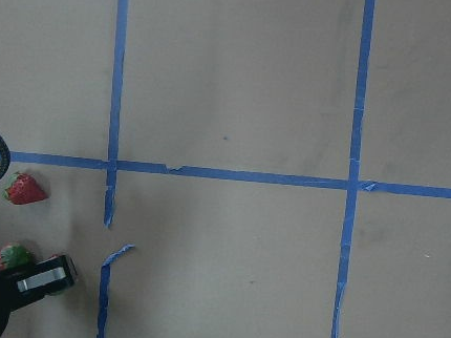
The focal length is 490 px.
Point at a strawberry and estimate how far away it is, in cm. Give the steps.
Location: (24, 190)
Endpoints: (21, 204), (33, 178)
Apparent size = sqrt((33 - 21)^2 + (204 - 178)^2) = 29 px
Actual size ≈ 2.7 cm
Depth = focal length * actual size / apparent size = 490 * 2.7 / 29 = 45.6 cm
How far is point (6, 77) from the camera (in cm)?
48.3
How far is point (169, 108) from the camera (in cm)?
48.5
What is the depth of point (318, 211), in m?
0.494
